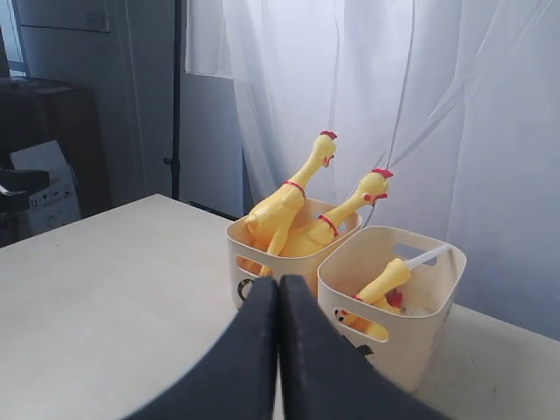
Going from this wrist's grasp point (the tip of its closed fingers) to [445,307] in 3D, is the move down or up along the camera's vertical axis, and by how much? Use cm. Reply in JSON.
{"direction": "down", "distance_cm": 12.9}

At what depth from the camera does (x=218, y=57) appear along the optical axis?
1311 mm

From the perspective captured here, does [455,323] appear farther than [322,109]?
No

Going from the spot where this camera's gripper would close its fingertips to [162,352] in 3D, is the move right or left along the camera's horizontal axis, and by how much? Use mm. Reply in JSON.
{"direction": "left", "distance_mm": 181}

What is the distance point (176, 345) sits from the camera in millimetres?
694

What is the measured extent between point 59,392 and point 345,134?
0.765 m

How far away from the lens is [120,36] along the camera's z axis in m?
1.845

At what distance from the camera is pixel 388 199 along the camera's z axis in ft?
3.307

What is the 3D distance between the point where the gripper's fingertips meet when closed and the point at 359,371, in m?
0.051

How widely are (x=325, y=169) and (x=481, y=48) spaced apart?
0.448 m

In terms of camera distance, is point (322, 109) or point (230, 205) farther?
point (230, 205)

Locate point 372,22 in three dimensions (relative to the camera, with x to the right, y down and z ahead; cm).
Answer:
(20.0, -36.2, 92.6)

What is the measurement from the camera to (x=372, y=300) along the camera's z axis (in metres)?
0.673

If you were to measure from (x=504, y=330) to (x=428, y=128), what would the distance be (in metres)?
0.410

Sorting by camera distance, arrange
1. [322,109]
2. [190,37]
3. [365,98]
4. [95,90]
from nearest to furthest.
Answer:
1. [365,98]
2. [322,109]
3. [190,37]
4. [95,90]

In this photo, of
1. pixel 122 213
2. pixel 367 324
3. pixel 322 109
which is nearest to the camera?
pixel 367 324

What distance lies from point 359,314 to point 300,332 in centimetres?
51.9

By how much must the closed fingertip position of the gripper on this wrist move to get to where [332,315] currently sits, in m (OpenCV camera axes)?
(0.076, 0.142, 0.487)

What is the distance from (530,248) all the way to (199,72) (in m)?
1.013

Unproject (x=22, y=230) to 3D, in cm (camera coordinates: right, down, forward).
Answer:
(-102.0, 15.4, 173.4)

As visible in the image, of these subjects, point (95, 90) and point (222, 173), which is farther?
point (95, 90)

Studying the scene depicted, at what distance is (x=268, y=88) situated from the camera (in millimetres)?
1194

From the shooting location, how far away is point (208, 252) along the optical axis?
96.5cm

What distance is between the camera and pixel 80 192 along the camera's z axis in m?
2.055

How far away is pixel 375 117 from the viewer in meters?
0.978

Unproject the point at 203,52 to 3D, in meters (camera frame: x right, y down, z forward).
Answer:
(-0.230, -0.428, 1.324)

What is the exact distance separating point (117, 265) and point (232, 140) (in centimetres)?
68.7
